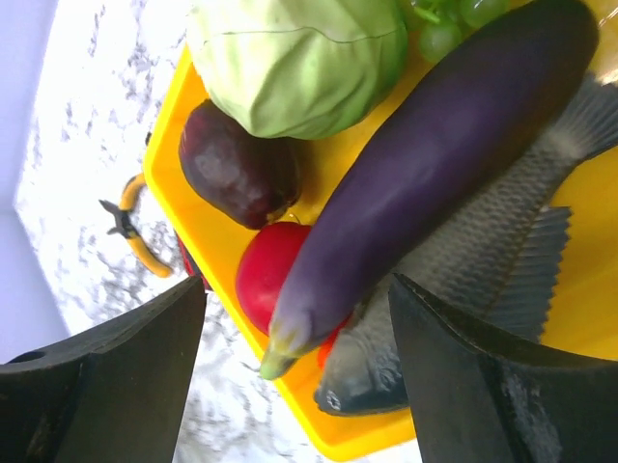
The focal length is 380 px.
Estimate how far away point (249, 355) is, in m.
0.366
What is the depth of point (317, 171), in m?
0.254
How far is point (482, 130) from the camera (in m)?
0.136
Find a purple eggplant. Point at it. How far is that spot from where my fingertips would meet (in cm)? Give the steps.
Where the fingertips would meet: at (296, 283), depth ≈ 14.9 cm
Purple eggplant: at (470, 118), depth ≈ 13.6 cm
Forward = object depth - fingertip depth = 13.6 - 14.9 = -1.3 cm
Right of the fingertips ≈ 6.3 cm
Down from the fingertips ≈ -6.1 cm
Straight-line distance = sqrt(forward^2 + right^2 + down^2) = sqrt((-1.3)^2 + 6.3^2 + (-6.1)^2) = 8.9 cm
